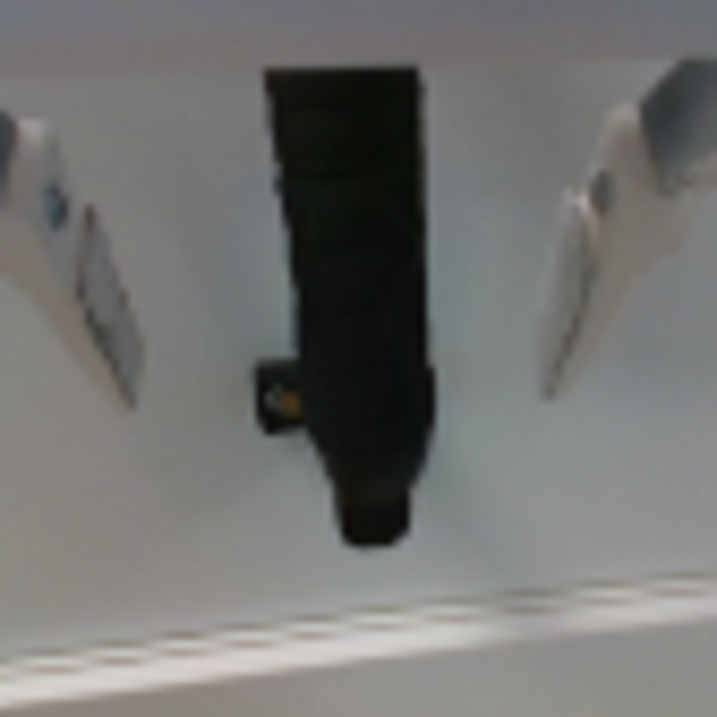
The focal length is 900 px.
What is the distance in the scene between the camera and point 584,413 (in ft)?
1.020

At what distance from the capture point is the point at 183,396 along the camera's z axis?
0.945 feet

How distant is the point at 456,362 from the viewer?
295 mm

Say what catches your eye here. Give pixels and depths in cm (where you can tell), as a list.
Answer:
- door (362, 559): 32.9 cm
- black handle-like bar (354, 277)

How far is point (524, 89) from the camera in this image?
0.255 m

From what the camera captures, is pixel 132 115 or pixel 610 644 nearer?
pixel 132 115

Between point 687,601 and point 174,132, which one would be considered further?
point 687,601

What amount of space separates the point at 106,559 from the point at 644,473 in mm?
193

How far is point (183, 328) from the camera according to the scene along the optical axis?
27.7cm

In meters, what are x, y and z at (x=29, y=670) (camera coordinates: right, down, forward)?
(-0.123, 0.113, 0.331)

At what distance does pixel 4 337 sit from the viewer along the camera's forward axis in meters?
0.272

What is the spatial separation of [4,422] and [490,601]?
18.6 centimetres

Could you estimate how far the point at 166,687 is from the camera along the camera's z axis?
0.333 meters

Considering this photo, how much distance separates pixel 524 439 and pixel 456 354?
1.73 inches

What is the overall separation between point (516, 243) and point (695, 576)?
0.159 metres

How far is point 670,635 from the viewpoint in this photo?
347 millimetres

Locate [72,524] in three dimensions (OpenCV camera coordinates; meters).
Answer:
(-0.100, 0.056, 0.308)
